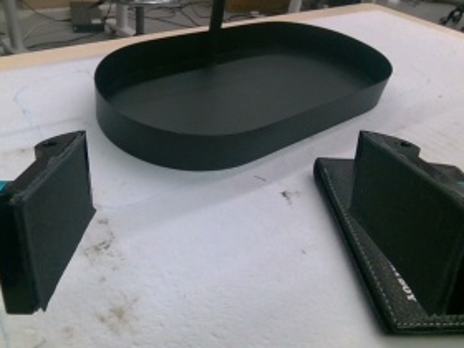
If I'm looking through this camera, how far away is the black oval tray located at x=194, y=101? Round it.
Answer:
The black oval tray located at x=194, y=101 sits about 31 cm away.
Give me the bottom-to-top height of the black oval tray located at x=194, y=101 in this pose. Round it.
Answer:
It stands 3 cm high.
